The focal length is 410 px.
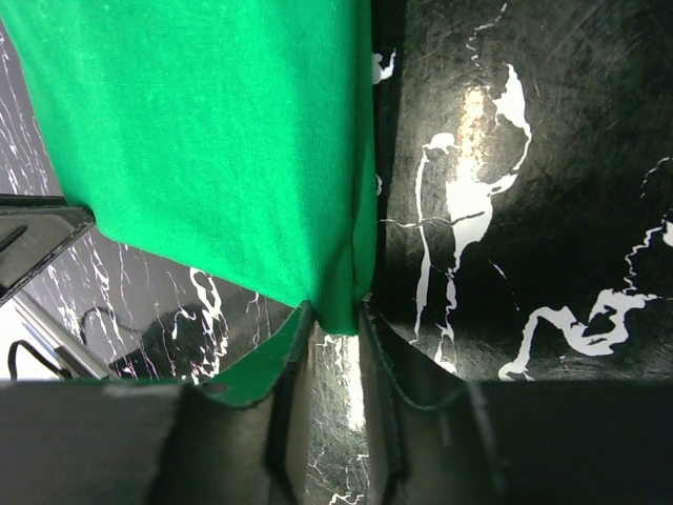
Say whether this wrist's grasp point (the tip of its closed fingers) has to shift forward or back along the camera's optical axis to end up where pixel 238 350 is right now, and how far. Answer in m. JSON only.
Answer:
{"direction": "forward", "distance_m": 0.080}

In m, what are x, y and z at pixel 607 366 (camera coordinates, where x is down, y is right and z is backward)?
(0.028, 0.068, -0.104)

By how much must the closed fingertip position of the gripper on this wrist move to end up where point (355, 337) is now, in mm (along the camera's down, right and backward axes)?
(12, 8, -12)

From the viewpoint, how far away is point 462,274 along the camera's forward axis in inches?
4.77

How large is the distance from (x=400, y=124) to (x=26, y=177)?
0.390 m

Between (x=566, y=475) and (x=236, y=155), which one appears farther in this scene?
(x=236, y=155)

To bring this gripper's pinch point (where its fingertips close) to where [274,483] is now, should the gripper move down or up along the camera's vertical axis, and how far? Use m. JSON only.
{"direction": "down", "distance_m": 0.022}

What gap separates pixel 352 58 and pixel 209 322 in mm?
178

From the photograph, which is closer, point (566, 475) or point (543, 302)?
point (566, 475)

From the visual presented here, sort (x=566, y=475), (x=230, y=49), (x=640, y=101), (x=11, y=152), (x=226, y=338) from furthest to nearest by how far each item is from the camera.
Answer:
(x=11, y=152) > (x=226, y=338) > (x=230, y=49) > (x=640, y=101) > (x=566, y=475)

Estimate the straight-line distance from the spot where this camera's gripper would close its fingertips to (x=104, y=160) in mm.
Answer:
143

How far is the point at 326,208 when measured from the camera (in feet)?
0.412

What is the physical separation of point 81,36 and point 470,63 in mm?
168

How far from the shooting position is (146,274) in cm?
27.1

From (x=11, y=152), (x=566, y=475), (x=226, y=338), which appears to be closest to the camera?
(x=566, y=475)

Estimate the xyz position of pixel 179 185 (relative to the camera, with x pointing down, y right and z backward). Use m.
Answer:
(-0.029, -0.067, -0.170)

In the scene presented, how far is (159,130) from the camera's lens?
0.165 m

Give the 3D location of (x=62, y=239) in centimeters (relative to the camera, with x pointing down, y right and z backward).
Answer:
(-1.0, -16.4, -24.0)

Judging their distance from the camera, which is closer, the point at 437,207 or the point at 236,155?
the point at 437,207

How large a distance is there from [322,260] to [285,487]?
68mm

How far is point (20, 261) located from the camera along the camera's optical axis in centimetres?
22.6

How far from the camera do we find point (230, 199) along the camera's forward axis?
15.5 centimetres

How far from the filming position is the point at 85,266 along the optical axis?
1.152 feet

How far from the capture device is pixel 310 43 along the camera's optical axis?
10.7 cm

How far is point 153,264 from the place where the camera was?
10.25 inches

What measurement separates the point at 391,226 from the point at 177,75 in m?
0.095

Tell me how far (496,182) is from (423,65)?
0.036 meters
